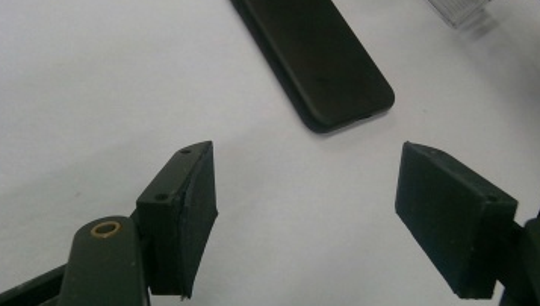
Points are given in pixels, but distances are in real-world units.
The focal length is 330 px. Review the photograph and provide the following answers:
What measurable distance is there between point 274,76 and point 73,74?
0.353ft

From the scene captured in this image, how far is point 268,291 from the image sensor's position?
0.479 feet

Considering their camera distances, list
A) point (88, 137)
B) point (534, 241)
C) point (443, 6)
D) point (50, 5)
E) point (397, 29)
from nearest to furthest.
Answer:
point (534, 241), point (88, 137), point (50, 5), point (397, 29), point (443, 6)

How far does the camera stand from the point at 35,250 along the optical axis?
0.123 meters

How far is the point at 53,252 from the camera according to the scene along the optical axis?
12.5 cm

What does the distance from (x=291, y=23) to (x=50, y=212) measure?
0.563 ft

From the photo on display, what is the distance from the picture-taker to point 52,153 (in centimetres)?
14.0

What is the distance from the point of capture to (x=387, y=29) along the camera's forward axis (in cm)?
27.6

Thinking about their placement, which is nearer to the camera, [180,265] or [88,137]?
[180,265]

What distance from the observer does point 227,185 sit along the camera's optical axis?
0.161m

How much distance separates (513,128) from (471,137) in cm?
6.3

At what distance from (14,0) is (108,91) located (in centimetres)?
6.6

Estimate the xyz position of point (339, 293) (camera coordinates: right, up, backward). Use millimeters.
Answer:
(34, -69, -158)

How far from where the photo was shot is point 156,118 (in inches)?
6.45

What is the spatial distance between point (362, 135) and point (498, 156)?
131mm

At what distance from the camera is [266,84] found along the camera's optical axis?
0.654ft

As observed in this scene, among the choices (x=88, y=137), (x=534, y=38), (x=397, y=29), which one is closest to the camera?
(x=88, y=137)

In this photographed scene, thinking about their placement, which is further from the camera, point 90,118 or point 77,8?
point 77,8

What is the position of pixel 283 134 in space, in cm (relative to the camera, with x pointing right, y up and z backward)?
(0.8, 1.1, -18.8)

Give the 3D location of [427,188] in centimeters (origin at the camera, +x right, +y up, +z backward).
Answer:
(4.3, -1.0, -8.9)

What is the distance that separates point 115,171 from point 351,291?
0.126m

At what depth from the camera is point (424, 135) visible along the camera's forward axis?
0.234 meters

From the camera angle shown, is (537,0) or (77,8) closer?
(77,8)
